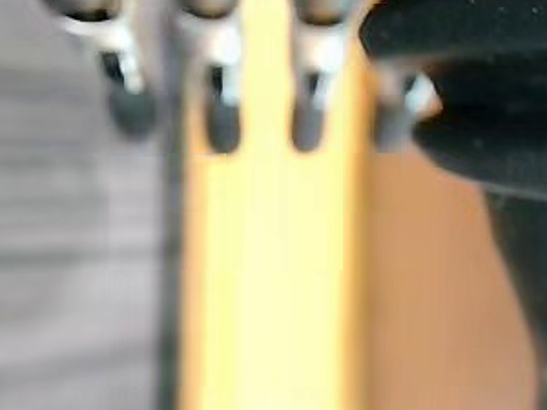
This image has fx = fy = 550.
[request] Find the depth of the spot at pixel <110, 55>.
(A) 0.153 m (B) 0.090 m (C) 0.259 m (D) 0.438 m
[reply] A
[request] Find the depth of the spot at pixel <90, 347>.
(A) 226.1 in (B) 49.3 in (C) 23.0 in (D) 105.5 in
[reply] C
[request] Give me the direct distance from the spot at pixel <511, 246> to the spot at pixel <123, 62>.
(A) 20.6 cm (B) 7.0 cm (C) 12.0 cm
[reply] C
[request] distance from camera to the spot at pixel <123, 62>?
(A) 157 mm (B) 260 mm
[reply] A
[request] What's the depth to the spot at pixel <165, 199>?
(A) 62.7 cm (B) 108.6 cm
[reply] A
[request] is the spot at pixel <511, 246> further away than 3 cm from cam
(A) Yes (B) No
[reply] A
